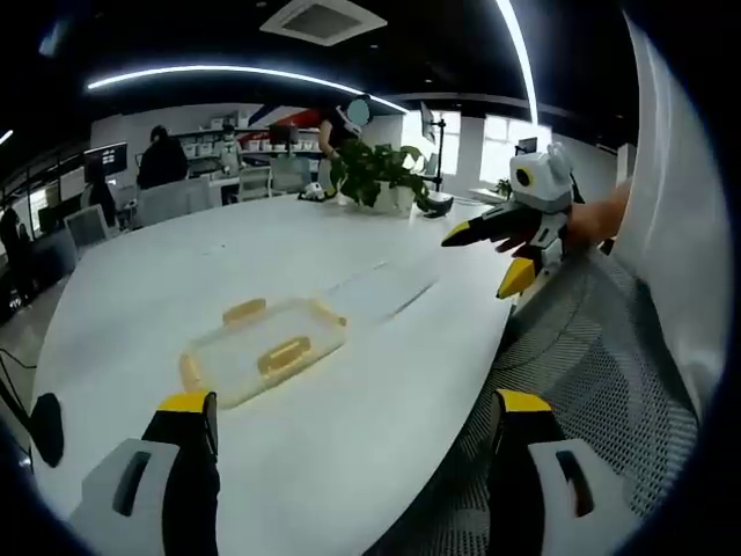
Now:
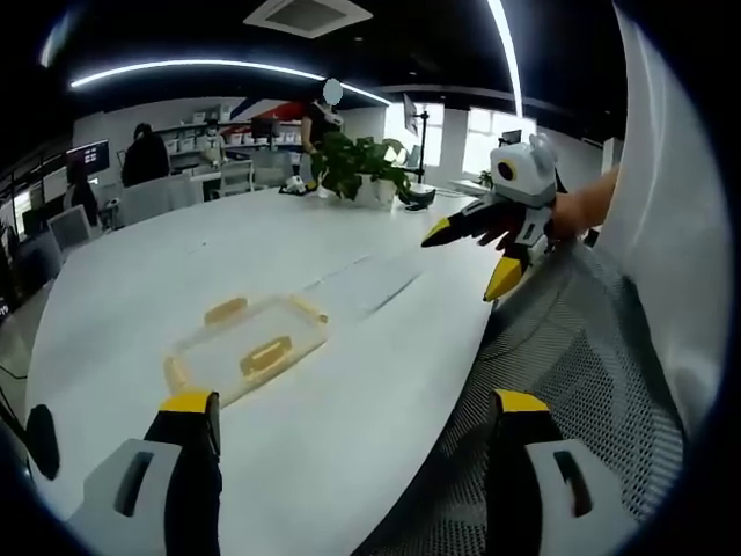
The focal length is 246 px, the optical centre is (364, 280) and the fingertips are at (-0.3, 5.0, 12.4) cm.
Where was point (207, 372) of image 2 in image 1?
[222, 370]
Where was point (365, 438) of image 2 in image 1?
[380, 442]
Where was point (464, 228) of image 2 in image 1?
[483, 233]
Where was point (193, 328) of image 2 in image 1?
[210, 327]
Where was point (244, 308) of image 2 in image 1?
[263, 309]
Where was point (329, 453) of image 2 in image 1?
[343, 456]
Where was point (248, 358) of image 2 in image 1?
[265, 357]
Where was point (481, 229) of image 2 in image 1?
[499, 235]
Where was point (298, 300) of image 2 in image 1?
[316, 303]
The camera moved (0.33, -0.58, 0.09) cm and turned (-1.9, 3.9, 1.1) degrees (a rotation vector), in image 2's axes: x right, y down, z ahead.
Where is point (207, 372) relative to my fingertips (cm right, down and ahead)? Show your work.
Same point in image 1: (222, 370)
Lens distortion: too large to triangulate
Depth ≈ 20.8 cm
Right of the camera ≈ -16.6 cm
Down from the camera ≈ 9.7 cm
From the fingertips = (right, down, depth) - fingertips = (-16.6, 9.7, 20.8) - (-0.3, 5.0, 12.4) = (-16.3, 4.7, 8.4) cm
If I closed now, would that point be between the fingertips? no
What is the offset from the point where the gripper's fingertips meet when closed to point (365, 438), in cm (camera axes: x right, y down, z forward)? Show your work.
Same point in image 1: (380, 442)
Lens distortion: too large to triangulate
Depth ≈ 17.6 cm
Right of the camera ≈ 0.1 cm
Down from the camera ≈ 13.3 cm
From the fingertips = (right, down, depth) - fingertips = (0.1, 13.3, 17.6) - (-0.3, 5.0, 12.4) = (0.4, 8.3, 5.2) cm
If I closed now, would that point be between the fingertips? no
